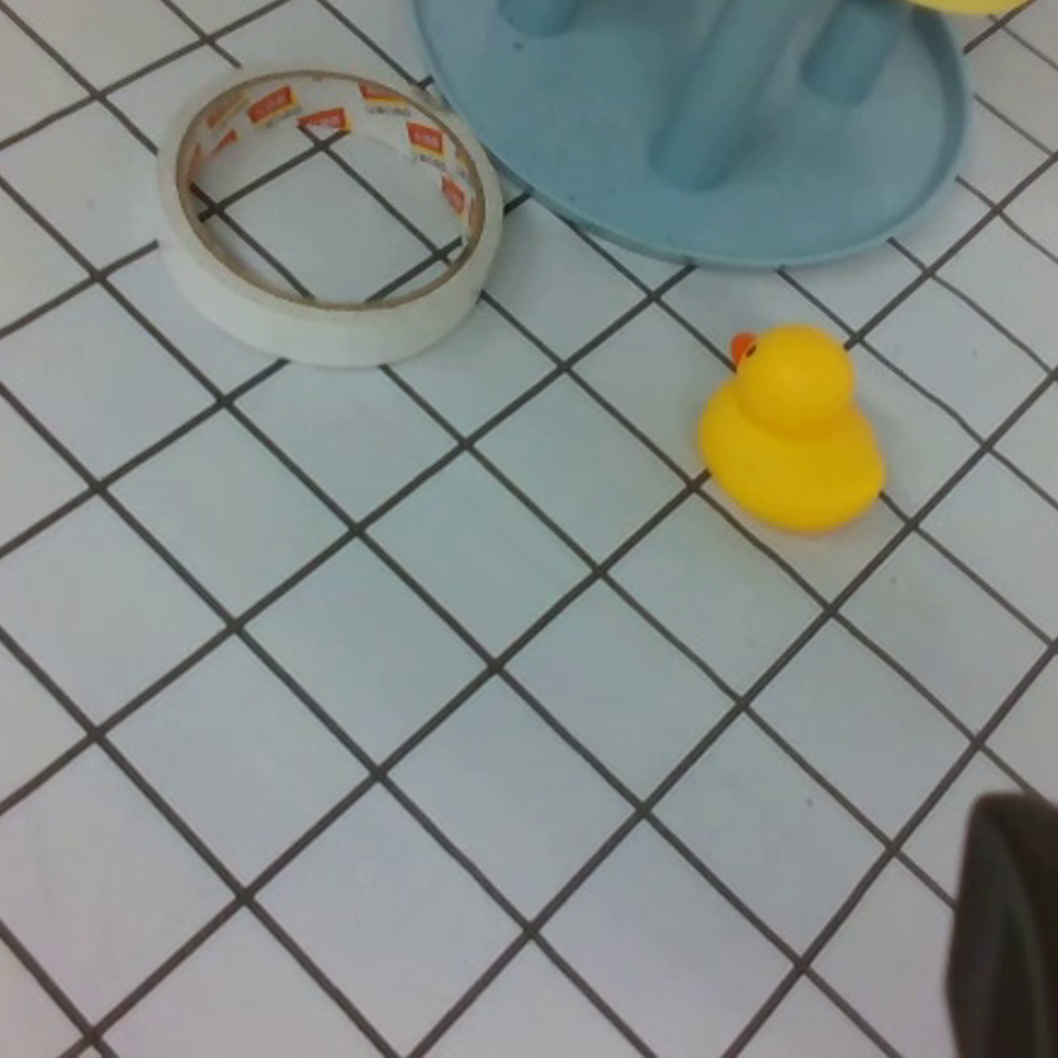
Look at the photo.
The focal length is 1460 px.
Can I get the width of the tape roll?
1. 9.0 centimeters
2. 5.4 centimeters
=> 1.
depth of the tape roll
1. 20.4 centimeters
2. 40.1 centimeters
3. 154.0 centimeters
4. 78.5 centimeters
=> 2.
